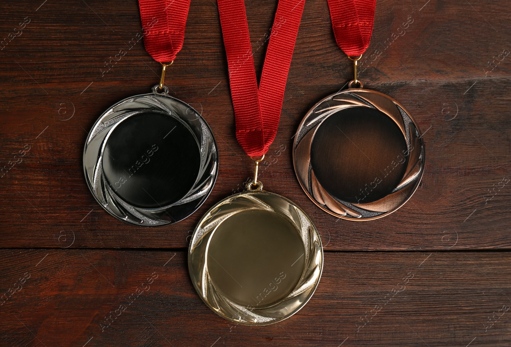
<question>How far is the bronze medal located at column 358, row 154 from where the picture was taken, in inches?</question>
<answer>8.1 in</answer>
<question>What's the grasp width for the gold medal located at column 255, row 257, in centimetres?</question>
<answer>7.0 cm</answer>
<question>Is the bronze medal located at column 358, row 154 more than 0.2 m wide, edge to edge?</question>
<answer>No</answer>
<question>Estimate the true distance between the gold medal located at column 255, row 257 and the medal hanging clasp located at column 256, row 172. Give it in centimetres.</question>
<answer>4.5 cm</answer>
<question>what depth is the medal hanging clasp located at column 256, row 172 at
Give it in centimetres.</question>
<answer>20.3 cm</answer>
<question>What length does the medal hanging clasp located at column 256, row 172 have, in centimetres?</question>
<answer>2.0 cm</answer>
